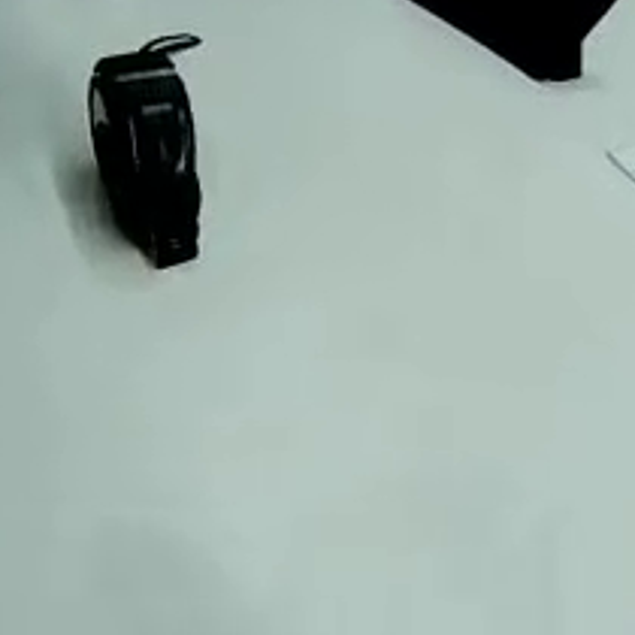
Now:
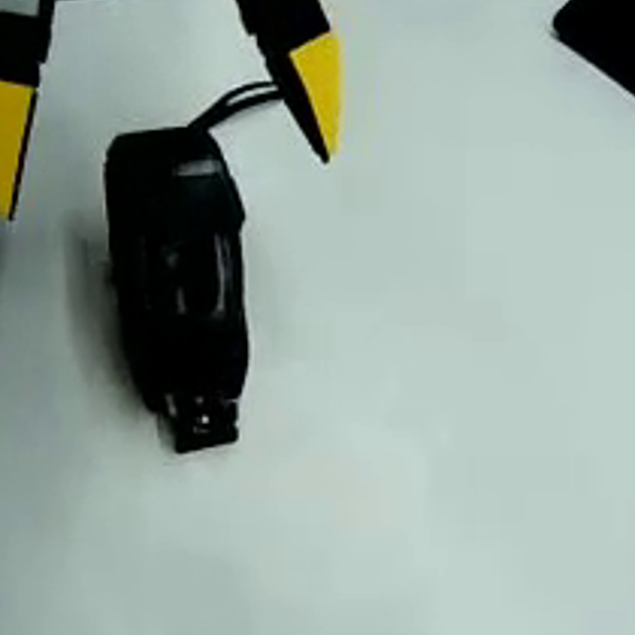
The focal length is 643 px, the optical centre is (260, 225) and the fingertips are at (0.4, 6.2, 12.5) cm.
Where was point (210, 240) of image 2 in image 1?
[175, 112]
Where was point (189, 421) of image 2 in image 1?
[165, 242]
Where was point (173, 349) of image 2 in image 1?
[152, 193]
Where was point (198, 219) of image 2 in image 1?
[164, 104]
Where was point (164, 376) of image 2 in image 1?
[145, 216]
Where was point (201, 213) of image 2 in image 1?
[165, 101]
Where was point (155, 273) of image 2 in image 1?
[141, 139]
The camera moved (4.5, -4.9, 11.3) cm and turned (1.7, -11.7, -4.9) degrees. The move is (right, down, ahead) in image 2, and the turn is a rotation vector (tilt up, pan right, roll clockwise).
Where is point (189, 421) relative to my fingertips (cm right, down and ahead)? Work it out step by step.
Same point in image 1: (165, 242)
Lens distortion: small
Corrected for the turn = (165, 242) rotated by (-1.7, 11.7, 4.9) degrees = (295, 258)
Disparity in y = 258 − 421 = -163 px
Pixels from centre = 258 − 225 = 33 px
Depth = (focal length × move down − pixels from centre × move ahead) ÷ disparity = (643 × (-4.9) − 33 × 11.3) ÷ (-163) = (-3150.7 − 372.9) ÷ (-163) = -3523.6 ÷ (-163) = 21.6 cm
Right of the camera ≈ -2.5 cm
Down from the camera ≈ 6.8 cm
From the fingertips = (right, down, depth) − fingertips = (-2.5, 6.8, 21.6) − (0.4, 6.2, 12.5) = (-2.9, 0.6, 9.1) cm
Is that point where the fingertips would close? no
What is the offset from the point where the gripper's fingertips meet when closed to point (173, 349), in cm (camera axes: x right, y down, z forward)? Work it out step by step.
Same point in image 1: (152, 193)
Lens distortion: small
Corrected for the turn = (152, 193) rotated by (-1.7, 11.7, 4.9) degrees = (286, 209)
Disparity in y = 209 − 349 = -140 px
Pixels from centre = 209 − 225 = -16 px
Depth = (focal length × move down − pixels from centre × move ahead) ÷ disparity = (643 × (-4.9) − (-16) × 11.3) ÷ (-140) = (-3150.7 − (-180.8)) ÷ (-140) = -2969.9 ÷ (-140) = 21.2 cm
Right of the camera = (x − centre x) × depth ÷ focal length = (173 − 260) × 21.2 ÷ 643 = -2.9 cm
Down from the camera = (y − centre y) × depth ÷ focal length = (349 − 225) × 21.2 ÷ 643 = 4.1 cm
From the fingertips = (right, down, depth) − fingertips = (-2.9, 4.1, 21.2) − (0.4, 6.2, 12.5) = (-3.3, -2.1, 8.7) cm
Is that point where the fingertips would close? no
